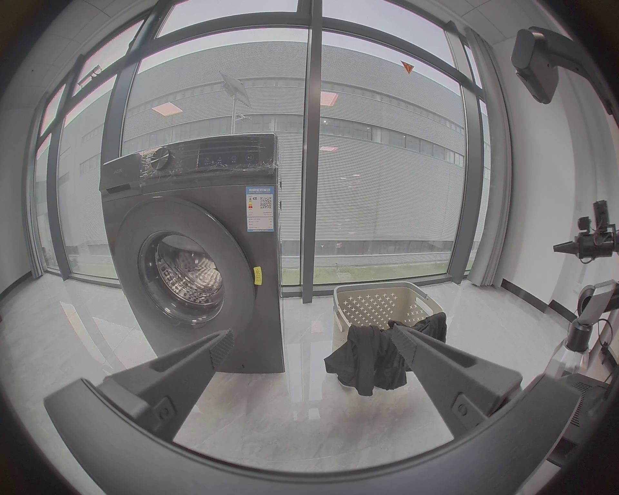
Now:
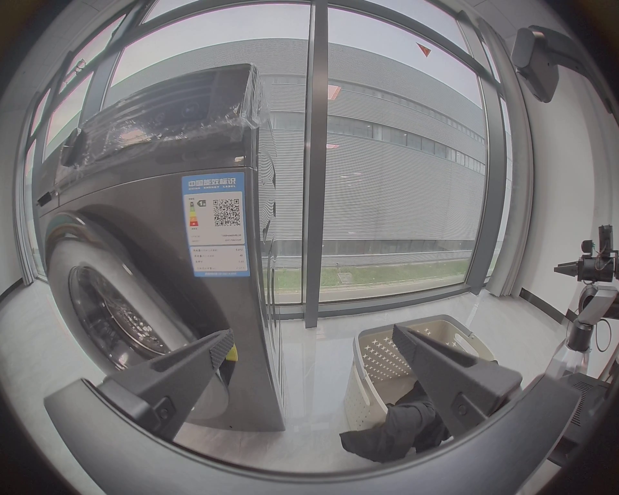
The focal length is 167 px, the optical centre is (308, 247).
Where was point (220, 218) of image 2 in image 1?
[262, 205]
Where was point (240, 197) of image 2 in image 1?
[272, 196]
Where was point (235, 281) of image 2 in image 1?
[266, 235]
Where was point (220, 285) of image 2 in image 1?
[259, 237]
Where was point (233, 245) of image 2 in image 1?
[267, 216]
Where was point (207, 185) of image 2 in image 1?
[257, 191]
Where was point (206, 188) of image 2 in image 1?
[257, 192]
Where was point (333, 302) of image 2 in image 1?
[326, 283]
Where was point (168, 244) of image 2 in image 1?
[234, 216]
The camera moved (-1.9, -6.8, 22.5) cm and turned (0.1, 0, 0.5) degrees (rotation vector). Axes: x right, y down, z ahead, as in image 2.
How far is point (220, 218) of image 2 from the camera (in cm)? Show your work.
In image 1: (262, 205)
Lens distortion: too large to triangulate
Estimated depth ≈ 15.9 cm
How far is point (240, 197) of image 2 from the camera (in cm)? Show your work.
In image 1: (272, 196)
Lens distortion: small
Corrected for the turn = (272, 196) rotated by (-0.1, 0, -0.5) degrees = (272, 197)
Shift in x = 272 - 240 = 32 px
Pixels from centre = 272 - 308 = -36 px
Depth = (focal length * move right - pixels from centre * move ahead) / shift = (167 * (-1.9) - (-36) * 22.5) / 32 = (-317.3 - (-810)) / 32 = 492.7 / 32 = 15.4 cm
